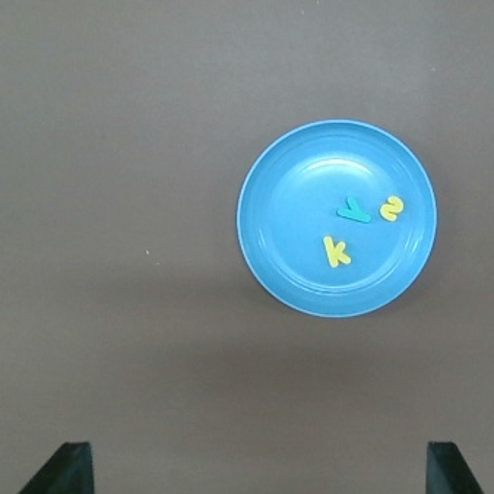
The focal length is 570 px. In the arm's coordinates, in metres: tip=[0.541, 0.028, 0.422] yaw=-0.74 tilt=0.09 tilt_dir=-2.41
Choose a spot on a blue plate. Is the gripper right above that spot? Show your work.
Blue plate: pixel (336, 208)
Spot straight below the gripper: (290, 230)
Error right in the image ≈ 0.048 m
Error up in the image ≈ 0.022 m
Image right, in the arm's axes = (cos(yaw), sin(yaw)) = (cos(-0.74), sin(-0.74)) = (0.738, -0.674)
Image up, in the arm's axes = (-sin(yaw), cos(yaw)) = (0.674, 0.738)
Move = error right · image right + error up · image up = 0.048 · (0.738, -0.674) + 0.022 · (0.674, 0.738) = (0.050, -0.016) m
Target = tip + move = (0.541, 0.028) + (0.050, -0.016) = (0.591, 0.012) m
Distance to move = √(0.050² + (-0.016)²) = 0.052 m
Lined up (within 0.02 m)? 0.052 ≥ 0.02, so no
